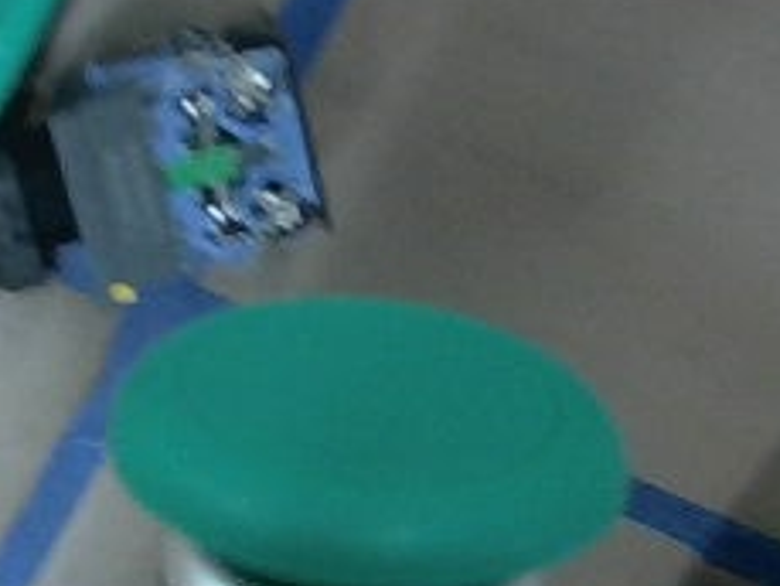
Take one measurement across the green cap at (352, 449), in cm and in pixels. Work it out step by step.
Physical size ≈ 3.9 cm
Edge pixels: (114, 449), (621, 449)
Apparent size = 621 − 114 = 507 px
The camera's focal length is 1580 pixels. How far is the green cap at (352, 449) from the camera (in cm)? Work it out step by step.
Depth = focal length × physical size / apparent size = 1580 × 3.9 / 507 = 12.2 cm
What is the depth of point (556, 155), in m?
0.280
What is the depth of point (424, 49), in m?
0.274
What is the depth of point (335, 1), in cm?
27.2
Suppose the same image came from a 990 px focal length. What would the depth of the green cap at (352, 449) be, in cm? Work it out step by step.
Depth = focal length × physical size / apparent size = 990 × 3.9 / 507 = 7.6 cm
